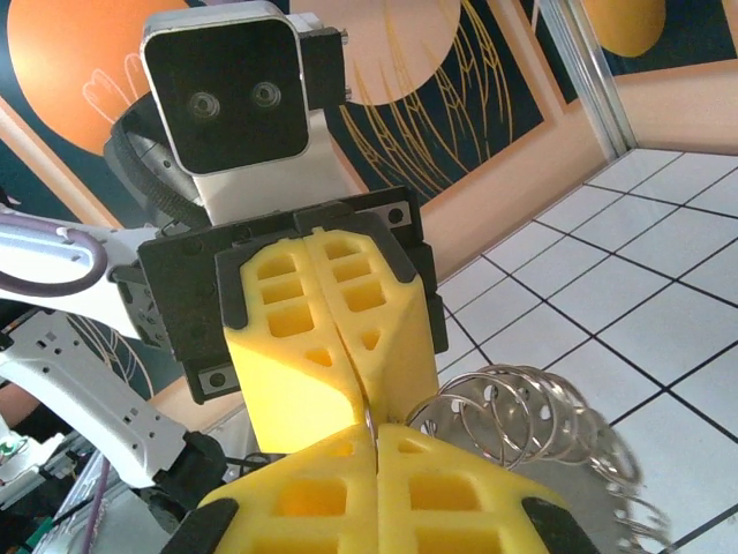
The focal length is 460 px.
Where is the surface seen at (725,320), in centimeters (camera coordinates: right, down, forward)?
(31.1, 3.4, 39.3)

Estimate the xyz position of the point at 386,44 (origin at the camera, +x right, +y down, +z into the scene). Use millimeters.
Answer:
(28, -359, 685)

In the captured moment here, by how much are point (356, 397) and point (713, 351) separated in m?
0.410

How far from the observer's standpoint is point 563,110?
75.4 cm

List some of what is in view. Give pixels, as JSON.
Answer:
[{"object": "keyring", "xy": [519, 417]}]

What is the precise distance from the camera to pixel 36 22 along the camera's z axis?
60.7cm

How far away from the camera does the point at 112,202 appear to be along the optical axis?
69.6 cm

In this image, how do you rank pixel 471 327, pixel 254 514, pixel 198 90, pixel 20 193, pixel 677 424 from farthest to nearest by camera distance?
1. pixel 20 193
2. pixel 471 327
3. pixel 677 424
4. pixel 198 90
5. pixel 254 514

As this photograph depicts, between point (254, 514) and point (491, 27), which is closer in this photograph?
point (254, 514)

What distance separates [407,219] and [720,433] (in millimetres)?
311

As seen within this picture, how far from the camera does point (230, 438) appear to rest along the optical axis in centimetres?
76.2

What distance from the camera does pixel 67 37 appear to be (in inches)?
24.32

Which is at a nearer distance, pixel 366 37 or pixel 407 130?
pixel 366 37

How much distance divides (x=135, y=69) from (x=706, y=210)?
763 millimetres

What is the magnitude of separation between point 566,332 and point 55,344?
1.678 ft

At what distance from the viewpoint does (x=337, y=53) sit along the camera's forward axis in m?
0.142

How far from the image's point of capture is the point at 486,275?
69.2 centimetres

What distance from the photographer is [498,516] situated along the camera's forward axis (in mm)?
59
